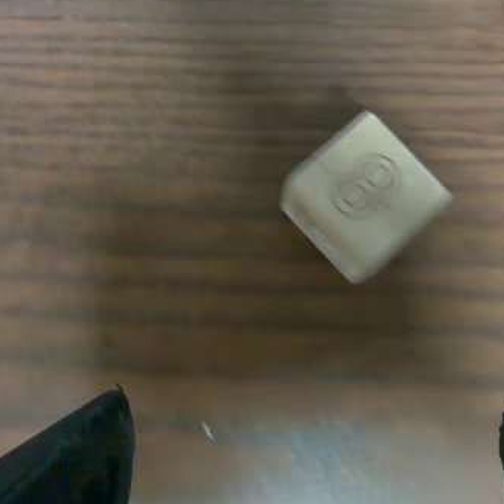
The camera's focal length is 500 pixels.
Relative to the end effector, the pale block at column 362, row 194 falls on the right.
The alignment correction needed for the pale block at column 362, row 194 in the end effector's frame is 0.5 inches right and 1.1 inches up.
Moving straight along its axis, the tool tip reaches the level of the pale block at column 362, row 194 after 1.8 inches.
